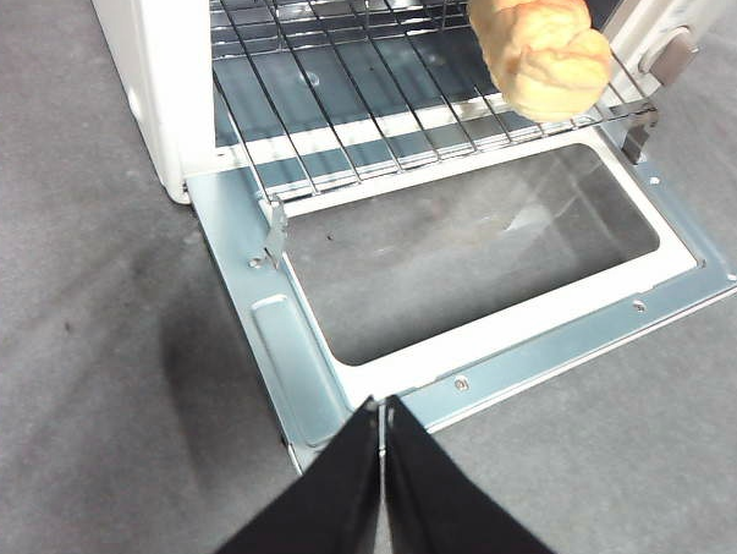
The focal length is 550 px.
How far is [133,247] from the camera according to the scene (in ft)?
1.006

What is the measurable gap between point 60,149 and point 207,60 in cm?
15.3

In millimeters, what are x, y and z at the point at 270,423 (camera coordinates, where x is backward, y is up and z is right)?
(-276, -73, -48)

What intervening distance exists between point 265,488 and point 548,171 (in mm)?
291

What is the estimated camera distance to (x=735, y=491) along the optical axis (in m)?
0.312

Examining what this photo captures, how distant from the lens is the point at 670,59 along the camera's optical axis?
368 millimetres

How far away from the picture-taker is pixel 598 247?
38.1 centimetres

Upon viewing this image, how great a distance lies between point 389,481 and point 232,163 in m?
0.218

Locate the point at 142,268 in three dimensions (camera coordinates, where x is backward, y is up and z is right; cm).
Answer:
(-30.2, 0.5, -12.1)

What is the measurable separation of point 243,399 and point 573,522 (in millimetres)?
180

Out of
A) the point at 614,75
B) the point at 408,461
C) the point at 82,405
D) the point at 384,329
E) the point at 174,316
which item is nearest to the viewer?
the point at 408,461

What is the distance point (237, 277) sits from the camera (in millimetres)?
265

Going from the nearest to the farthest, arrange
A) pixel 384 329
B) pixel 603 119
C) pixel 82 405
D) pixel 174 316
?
pixel 82 405, pixel 174 316, pixel 384 329, pixel 603 119

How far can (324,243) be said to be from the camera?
33.4cm

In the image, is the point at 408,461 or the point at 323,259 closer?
the point at 408,461

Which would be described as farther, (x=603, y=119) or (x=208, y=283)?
(x=603, y=119)

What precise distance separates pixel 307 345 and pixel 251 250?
57 mm

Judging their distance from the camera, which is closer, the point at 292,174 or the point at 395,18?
the point at 292,174

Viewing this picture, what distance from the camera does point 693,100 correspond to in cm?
49.0

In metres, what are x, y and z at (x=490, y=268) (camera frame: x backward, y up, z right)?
(-0.351, 0.005, 0.078)

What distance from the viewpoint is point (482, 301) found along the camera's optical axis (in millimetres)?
338

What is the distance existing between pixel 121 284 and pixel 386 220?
0.157 meters

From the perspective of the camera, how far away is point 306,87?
35.8 cm
